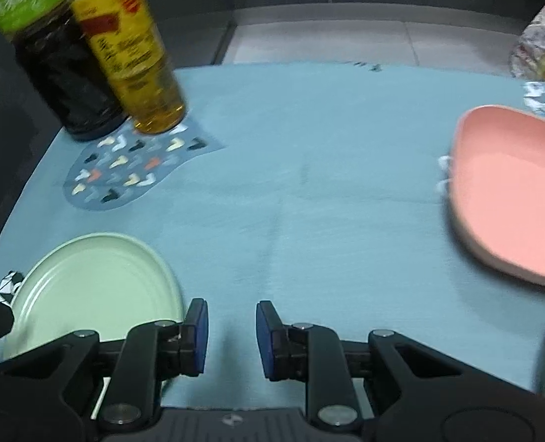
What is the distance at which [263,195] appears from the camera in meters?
0.263

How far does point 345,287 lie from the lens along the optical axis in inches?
8.59

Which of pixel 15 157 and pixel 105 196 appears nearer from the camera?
pixel 105 196

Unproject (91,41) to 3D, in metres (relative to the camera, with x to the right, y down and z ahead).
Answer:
(-0.137, -0.141, 0.236)

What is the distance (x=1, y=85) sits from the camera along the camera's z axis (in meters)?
0.366

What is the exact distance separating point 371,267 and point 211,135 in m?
0.174

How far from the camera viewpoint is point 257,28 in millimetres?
1374

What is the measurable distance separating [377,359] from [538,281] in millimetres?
170

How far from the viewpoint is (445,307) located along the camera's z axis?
7.92 inches

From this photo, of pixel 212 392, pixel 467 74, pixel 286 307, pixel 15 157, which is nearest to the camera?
pixel 212 392

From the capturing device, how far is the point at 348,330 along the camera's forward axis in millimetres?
203

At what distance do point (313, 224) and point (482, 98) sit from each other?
212 mm

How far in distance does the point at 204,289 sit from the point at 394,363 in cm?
17.0

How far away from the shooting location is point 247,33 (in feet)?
4.481

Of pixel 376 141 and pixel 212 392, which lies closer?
pixel 212 392

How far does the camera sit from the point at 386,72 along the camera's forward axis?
324mm

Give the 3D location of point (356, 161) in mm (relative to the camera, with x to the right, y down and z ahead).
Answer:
(63, -44, 270)

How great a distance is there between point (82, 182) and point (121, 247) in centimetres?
12.2

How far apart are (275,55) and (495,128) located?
3.775 feet

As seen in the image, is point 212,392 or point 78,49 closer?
point 212,392

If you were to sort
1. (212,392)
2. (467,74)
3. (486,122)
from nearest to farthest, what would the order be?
(212,392)
(486,122)
(467,74)

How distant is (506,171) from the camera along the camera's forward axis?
24.2cm

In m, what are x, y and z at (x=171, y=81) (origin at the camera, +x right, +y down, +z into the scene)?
(-0.086, -0.123, 0.299)
